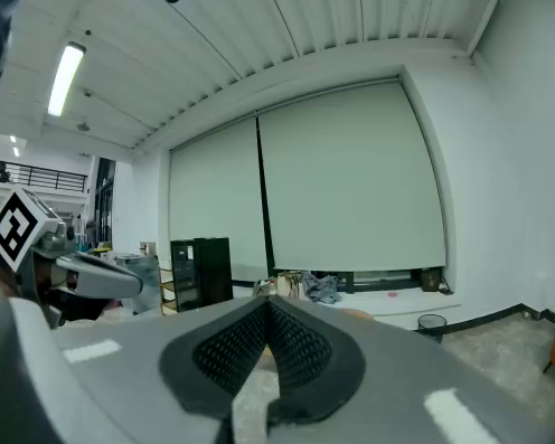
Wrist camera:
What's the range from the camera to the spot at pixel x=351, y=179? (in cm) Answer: 149.0 cm
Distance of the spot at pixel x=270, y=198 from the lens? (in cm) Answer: 183.2 cm
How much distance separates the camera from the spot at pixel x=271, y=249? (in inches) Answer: 73.2 in
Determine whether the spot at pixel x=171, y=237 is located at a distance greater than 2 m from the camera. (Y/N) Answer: Y
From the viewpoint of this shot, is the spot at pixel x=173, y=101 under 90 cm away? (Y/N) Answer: N
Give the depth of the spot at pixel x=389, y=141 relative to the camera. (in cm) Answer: 133.0 cm
